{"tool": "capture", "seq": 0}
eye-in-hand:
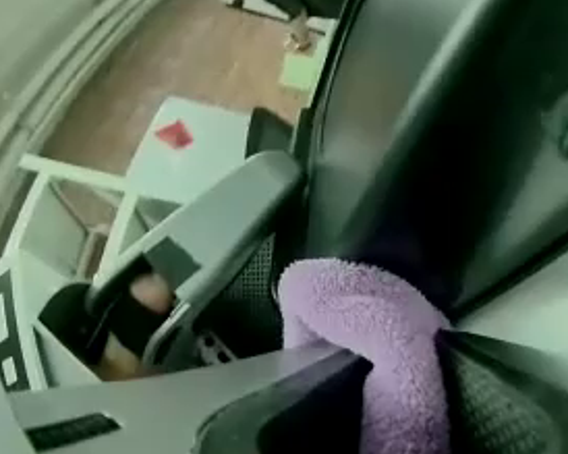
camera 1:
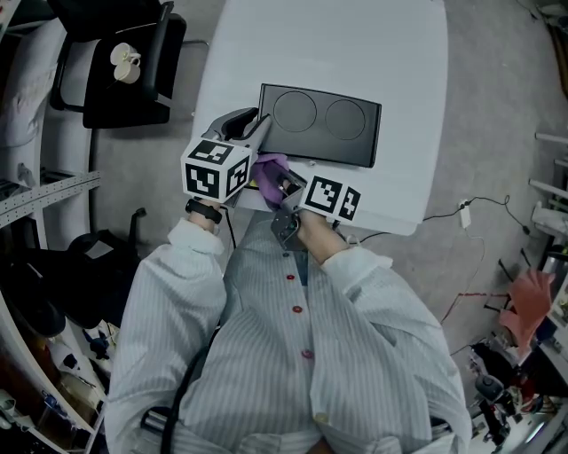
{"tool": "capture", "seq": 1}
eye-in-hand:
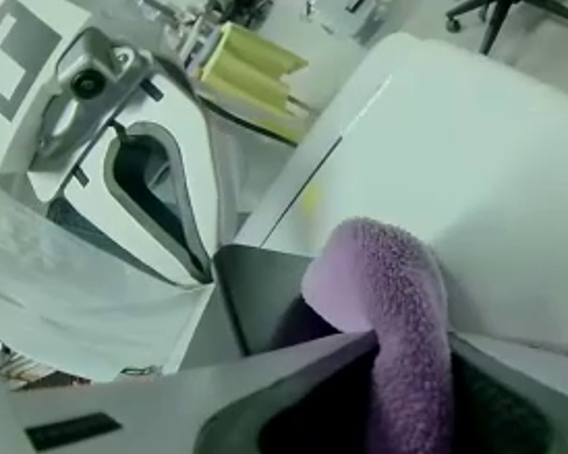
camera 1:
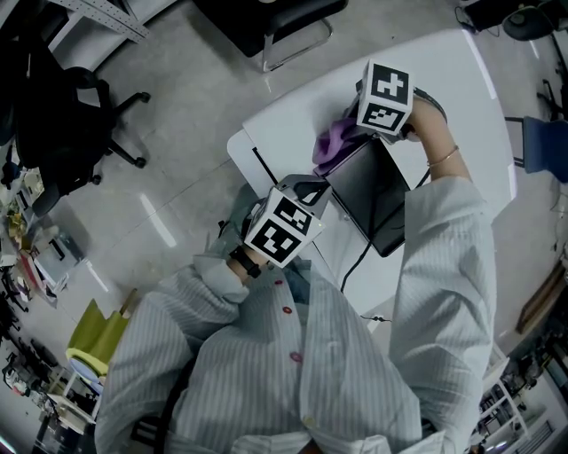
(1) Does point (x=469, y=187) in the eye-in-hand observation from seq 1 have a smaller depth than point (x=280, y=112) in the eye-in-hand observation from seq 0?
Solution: yes
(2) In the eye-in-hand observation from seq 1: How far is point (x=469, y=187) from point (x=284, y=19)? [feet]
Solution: about 10.9 ft
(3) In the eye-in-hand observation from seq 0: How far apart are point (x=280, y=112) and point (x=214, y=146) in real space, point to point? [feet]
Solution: about 3.9 ft
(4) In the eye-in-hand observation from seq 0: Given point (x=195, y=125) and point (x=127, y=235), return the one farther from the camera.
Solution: point (x=195, y=125)
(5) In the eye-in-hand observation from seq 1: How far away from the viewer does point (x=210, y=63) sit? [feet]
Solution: about 4.8 ft
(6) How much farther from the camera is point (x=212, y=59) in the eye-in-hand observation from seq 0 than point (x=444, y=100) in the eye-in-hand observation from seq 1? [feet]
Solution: 8.3 ft
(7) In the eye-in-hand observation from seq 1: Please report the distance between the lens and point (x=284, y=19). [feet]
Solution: about 9.2 ft
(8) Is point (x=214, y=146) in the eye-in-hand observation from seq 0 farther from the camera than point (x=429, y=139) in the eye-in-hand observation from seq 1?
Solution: yes
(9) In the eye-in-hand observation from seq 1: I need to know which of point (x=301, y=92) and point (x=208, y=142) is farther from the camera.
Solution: point (x=301, y=92)
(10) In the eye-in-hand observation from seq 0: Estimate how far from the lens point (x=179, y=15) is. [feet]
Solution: about 9.6 ft
